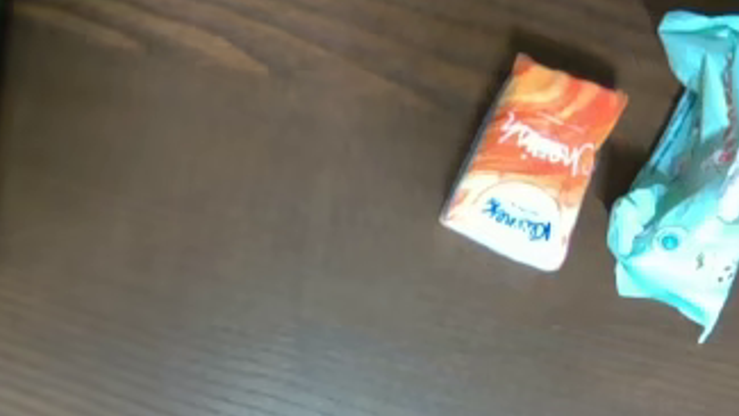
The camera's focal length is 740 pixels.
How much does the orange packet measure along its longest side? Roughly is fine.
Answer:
7 centimetres
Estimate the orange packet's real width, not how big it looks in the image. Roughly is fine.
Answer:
5 centimetres
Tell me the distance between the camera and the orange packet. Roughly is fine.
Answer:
29 centimetres
